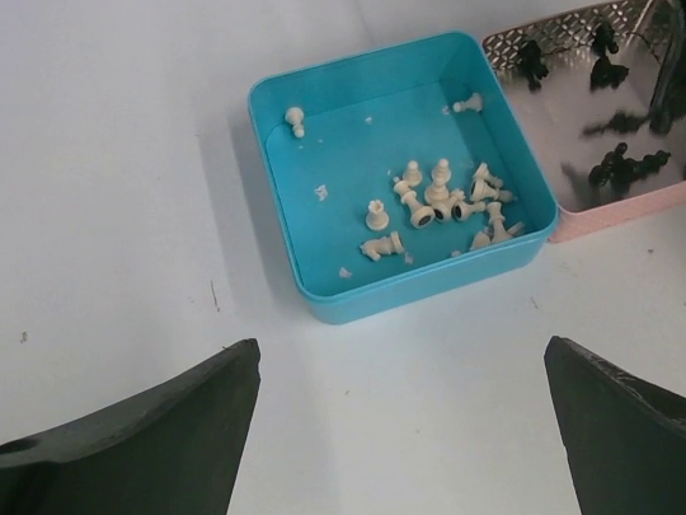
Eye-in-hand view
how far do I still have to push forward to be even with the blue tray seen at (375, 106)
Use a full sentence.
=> Looking down the gripper's axis, the fingertips are behind the blue tray seen at (375, 106) by 12.1 inches.
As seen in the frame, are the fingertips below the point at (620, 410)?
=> No.
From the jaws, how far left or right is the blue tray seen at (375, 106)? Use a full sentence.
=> The side offset from the fingertips to the blue tray seen at (375, 106) works out to 1.0 inches to the left.
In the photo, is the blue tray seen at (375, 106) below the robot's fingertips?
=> No.
